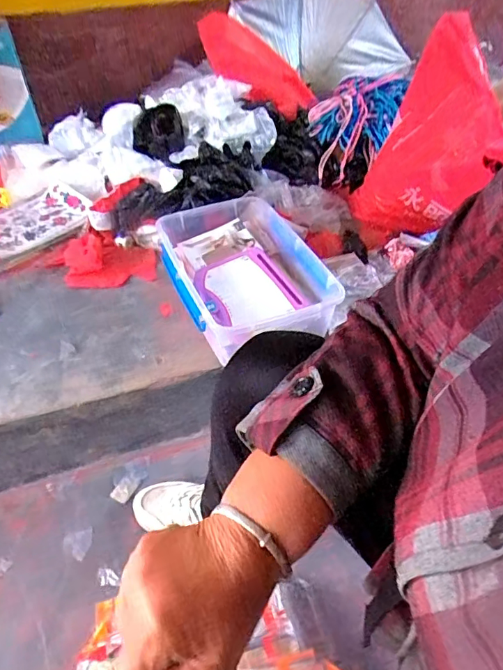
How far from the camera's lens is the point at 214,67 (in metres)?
1.297

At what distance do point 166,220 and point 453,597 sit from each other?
2.792ft

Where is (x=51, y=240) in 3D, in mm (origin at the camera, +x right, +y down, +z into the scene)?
(-449, -212, 1053)

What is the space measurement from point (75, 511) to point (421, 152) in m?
0.938

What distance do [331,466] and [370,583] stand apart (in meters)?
0.190

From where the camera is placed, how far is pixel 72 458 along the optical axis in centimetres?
84.1

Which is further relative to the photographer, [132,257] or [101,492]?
[132,257]

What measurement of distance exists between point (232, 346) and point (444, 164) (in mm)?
530

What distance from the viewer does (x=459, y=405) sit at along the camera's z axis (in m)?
0.266

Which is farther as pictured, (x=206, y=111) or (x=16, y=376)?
(x=206, y=111)

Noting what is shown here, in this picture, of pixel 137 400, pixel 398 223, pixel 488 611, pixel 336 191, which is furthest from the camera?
pixel 336 191

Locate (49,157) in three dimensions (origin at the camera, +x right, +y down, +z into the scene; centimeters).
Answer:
(-60.3, -52.8, 139.4)

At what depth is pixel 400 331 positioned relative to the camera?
35.0cm

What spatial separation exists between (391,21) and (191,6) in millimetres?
650

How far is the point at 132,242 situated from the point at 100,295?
16.5 centimetres

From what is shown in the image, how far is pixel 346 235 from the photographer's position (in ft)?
3.216

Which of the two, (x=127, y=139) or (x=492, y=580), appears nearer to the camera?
(x=492, y=580)

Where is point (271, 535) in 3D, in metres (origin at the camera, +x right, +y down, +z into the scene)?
(0.012, 0.124, 0.288)

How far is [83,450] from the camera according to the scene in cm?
83.8

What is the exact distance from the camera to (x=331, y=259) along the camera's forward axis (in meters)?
0.931

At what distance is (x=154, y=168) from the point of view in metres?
1.193

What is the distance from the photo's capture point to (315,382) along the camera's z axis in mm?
336

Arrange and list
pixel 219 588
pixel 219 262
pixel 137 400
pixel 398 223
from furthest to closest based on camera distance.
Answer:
pixel 398 223
pixel 219 262
pixel 137 400
pixel 219 588
